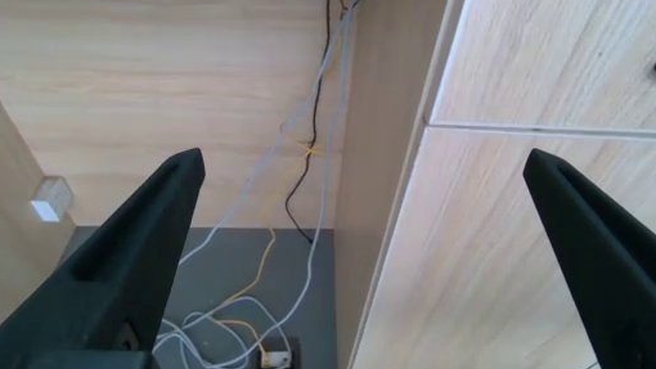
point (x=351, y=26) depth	75.8 cm.
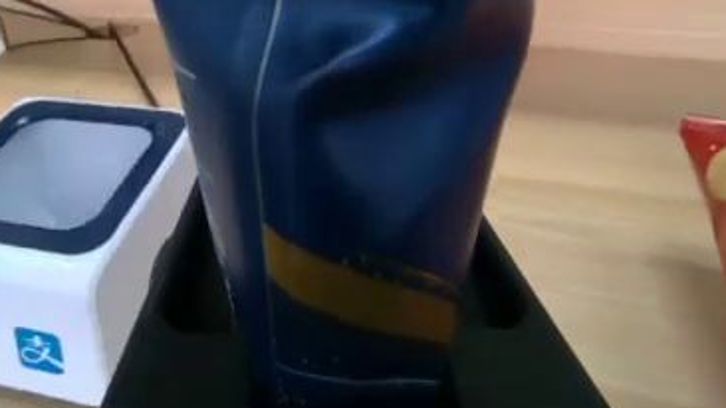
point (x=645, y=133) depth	41.1 cm.
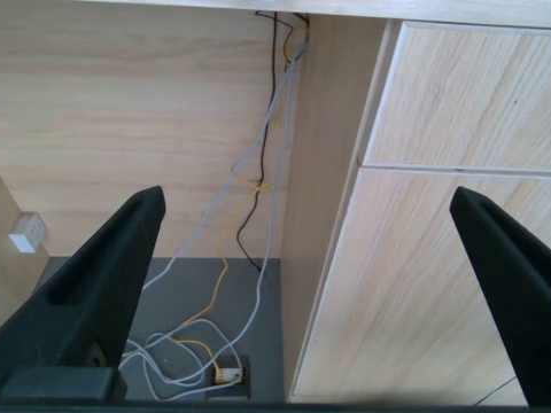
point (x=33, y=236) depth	104.1 cm.
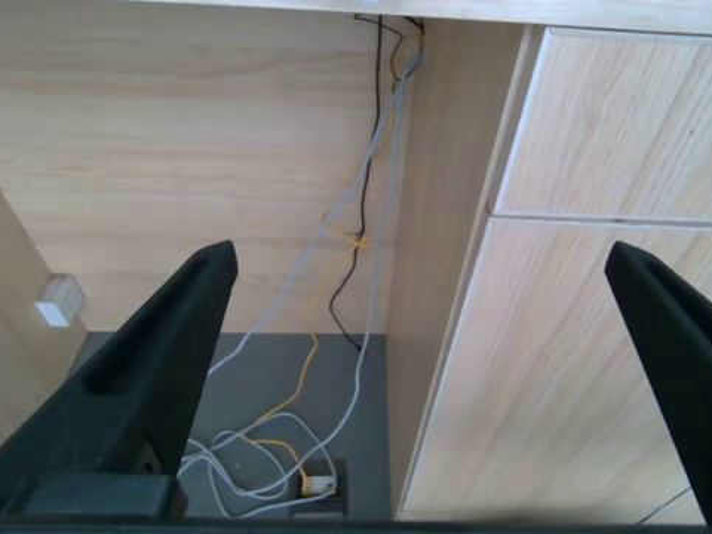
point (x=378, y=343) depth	118.4 cm.
